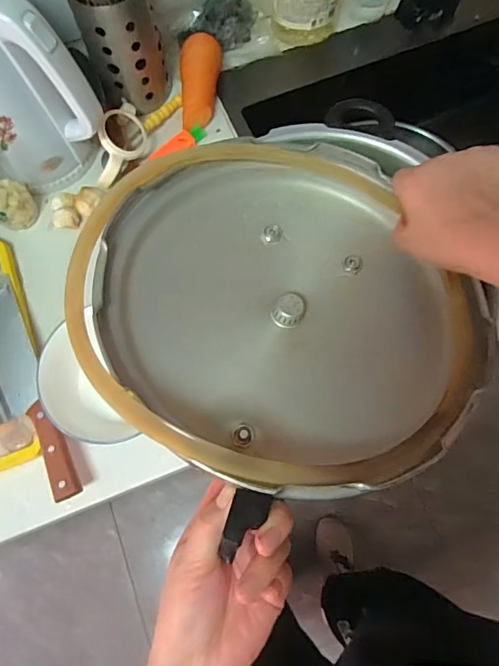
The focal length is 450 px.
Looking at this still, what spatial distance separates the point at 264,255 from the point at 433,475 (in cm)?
104.5

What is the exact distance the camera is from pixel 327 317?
42.0 cm

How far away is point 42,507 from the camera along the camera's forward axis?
0.509 metres

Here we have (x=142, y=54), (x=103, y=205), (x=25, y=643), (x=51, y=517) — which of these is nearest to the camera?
(x=103, y=205)

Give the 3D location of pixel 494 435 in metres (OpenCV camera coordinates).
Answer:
(0.630, 0.263, 1.193)

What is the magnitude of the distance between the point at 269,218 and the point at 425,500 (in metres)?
1.081

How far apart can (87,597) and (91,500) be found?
885 millimetres

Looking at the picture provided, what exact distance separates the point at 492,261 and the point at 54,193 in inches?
22.18

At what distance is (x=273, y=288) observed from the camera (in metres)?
0.423

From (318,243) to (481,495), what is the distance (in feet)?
3.480

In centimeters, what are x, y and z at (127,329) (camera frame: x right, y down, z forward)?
(-9.3, -0.3, 34.4)

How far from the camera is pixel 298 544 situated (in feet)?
3.963

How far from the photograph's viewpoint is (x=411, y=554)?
3.966 feet

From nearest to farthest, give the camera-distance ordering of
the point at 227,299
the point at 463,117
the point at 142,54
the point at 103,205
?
the point at 103,205
the point at 227,299
the point at 142,54
the point at 463,117

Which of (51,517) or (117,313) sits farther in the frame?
(51,517)

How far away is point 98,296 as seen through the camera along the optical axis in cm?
32.9

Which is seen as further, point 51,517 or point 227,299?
point 51,517

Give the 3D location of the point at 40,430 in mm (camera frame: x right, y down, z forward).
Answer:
(-234, 109, 504)

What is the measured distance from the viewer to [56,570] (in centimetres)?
119.2

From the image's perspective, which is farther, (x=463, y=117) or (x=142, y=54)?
(x=463, y=117)

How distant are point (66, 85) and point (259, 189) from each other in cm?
25.1

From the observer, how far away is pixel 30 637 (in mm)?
1167

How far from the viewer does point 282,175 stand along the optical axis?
42.7 centimetres
